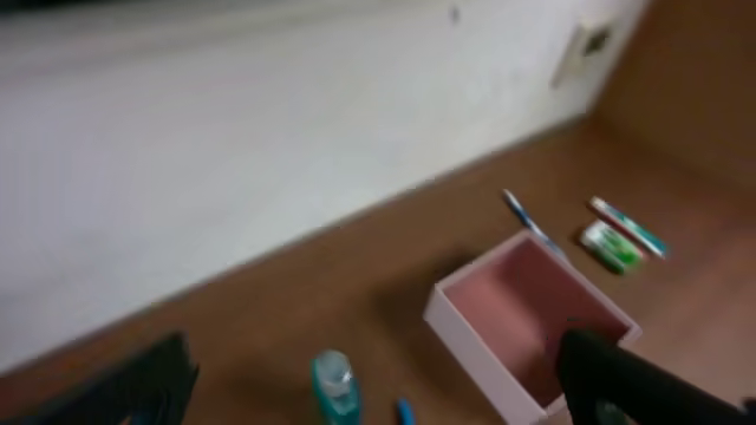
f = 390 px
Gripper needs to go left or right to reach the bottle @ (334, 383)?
left
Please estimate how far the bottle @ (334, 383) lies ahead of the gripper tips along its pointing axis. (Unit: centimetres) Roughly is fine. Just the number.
18
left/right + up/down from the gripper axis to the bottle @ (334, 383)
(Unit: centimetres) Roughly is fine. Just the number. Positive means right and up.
(-4, -22)
